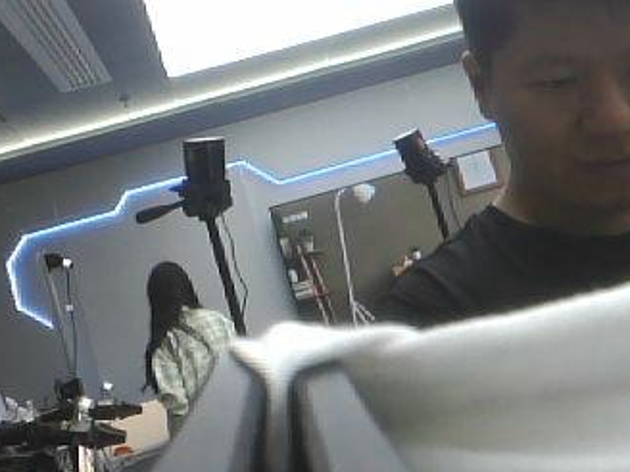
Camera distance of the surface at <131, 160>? 176.9 inches
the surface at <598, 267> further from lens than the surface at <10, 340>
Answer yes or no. No
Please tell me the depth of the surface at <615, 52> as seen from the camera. 21.2 inches
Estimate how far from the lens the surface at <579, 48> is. 21.2 inches
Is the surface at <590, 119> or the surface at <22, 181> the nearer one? The surface at <590, 119>
